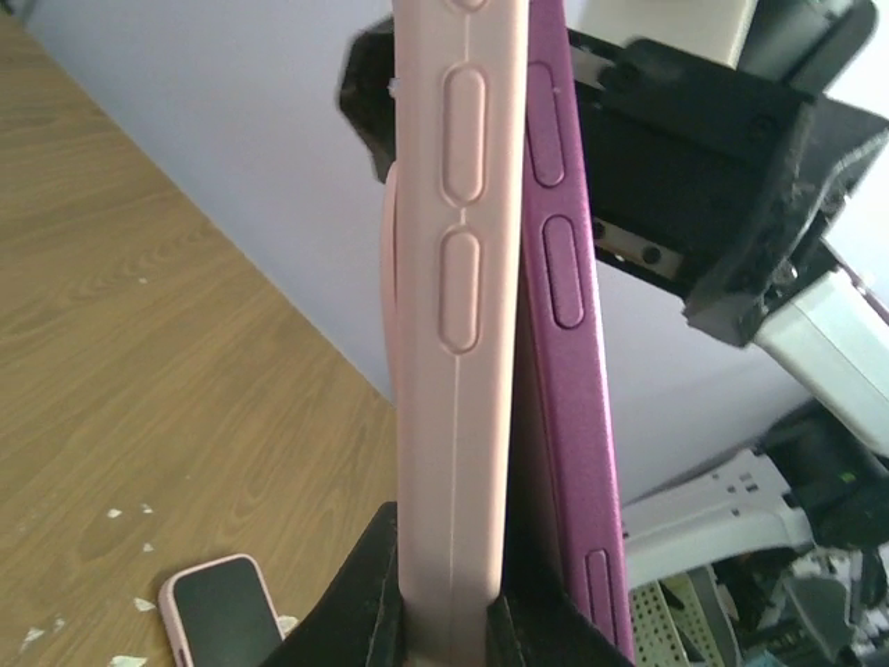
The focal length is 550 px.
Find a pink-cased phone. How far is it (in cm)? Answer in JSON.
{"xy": [461, 49], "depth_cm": 4.8}
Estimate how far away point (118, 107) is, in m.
0.63
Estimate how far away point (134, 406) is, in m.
0.41
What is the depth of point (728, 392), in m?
0.72
